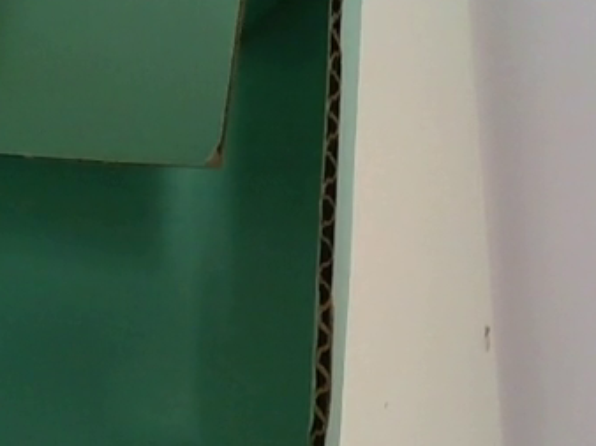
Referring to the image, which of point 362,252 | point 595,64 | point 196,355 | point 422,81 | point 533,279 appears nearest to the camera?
point 196,355

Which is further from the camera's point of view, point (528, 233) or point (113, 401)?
point (528, 233)

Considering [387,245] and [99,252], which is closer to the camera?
[99,252]

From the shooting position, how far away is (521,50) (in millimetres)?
506

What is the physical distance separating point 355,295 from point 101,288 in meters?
0.208

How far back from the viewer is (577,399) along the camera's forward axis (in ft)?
1.820

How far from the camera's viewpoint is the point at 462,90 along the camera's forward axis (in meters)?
0.468

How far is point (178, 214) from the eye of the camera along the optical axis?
0.123 m

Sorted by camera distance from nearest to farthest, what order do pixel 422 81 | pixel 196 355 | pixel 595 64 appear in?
1. pixel 196 355
2. pixel 422 81
3. pixel 595 64

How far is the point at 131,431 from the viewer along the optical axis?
0.123 metres

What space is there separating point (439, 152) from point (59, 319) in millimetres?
336

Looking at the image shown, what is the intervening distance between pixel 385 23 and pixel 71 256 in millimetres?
269

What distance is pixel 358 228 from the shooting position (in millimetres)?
329

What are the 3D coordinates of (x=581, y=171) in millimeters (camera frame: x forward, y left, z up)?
(506, -209, 37)

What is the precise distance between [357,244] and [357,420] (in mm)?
84

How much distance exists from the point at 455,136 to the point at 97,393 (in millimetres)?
368

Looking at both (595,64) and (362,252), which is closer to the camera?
(362,252)

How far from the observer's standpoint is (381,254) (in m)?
0.351

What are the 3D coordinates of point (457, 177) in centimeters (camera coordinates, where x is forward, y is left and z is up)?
(45.8, -10.6, 3.0)

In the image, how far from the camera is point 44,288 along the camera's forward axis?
0.128 metres

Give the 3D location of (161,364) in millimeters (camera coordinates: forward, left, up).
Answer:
(123, 24, -25)

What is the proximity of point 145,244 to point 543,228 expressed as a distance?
0.463 m

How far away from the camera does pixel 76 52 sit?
0.083 m
